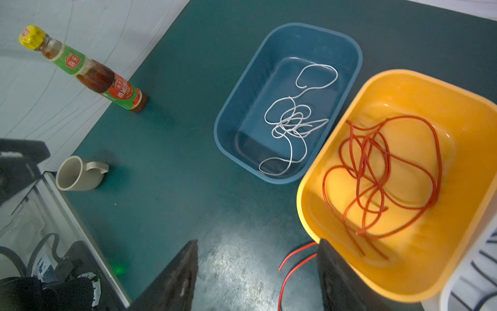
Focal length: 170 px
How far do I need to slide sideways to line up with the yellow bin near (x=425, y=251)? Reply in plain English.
Around 210 mm to the right.
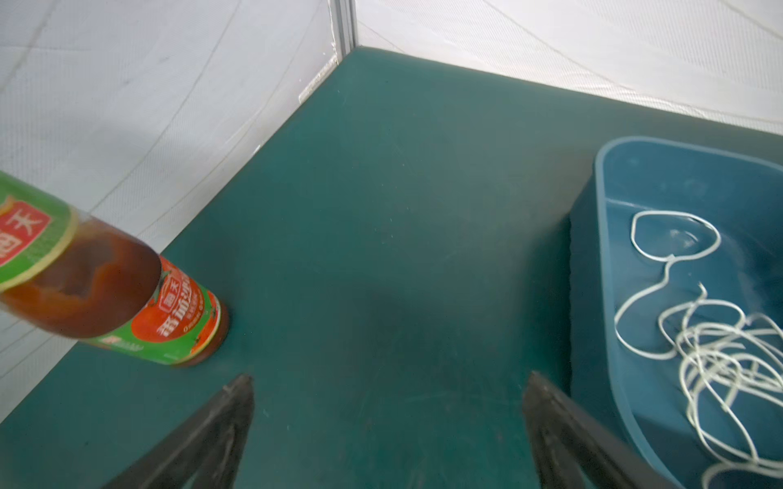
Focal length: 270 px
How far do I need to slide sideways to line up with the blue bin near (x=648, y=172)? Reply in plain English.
Around 230 mm to the right.
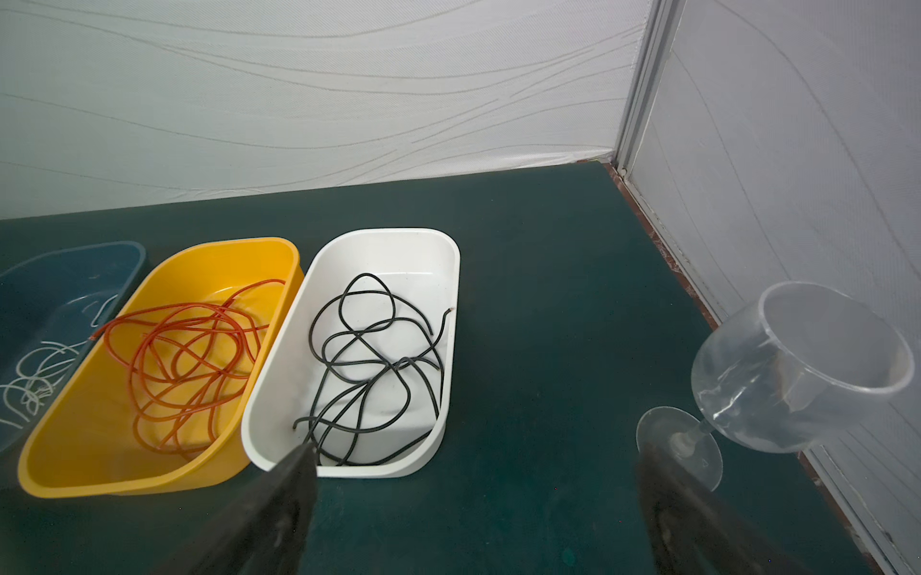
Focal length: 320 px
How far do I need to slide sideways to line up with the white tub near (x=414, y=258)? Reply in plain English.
Around 73 mm to the left.
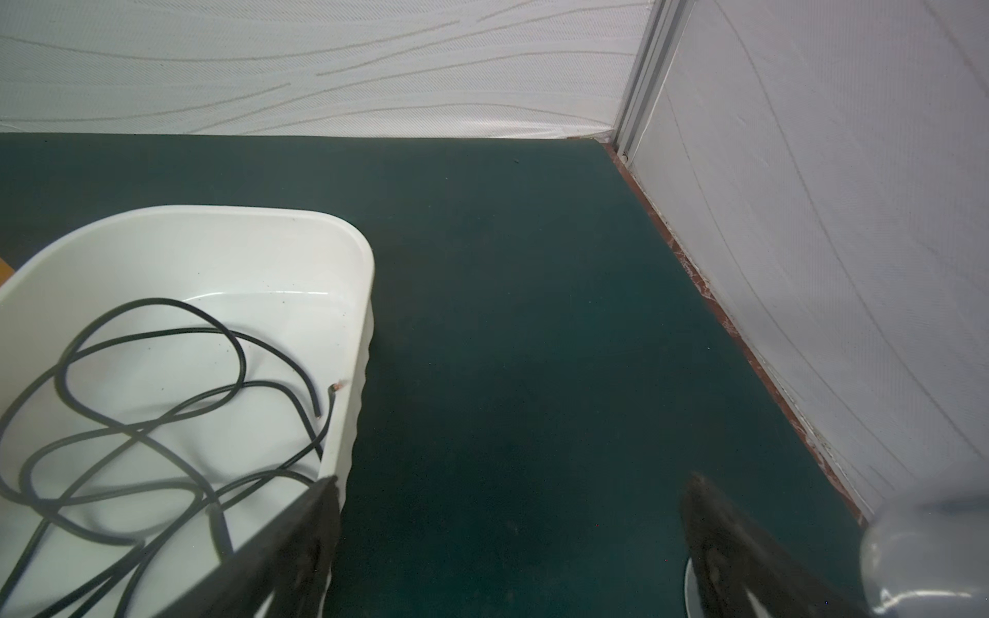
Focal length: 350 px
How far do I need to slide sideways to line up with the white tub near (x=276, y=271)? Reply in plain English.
Around 169 mm to the left.
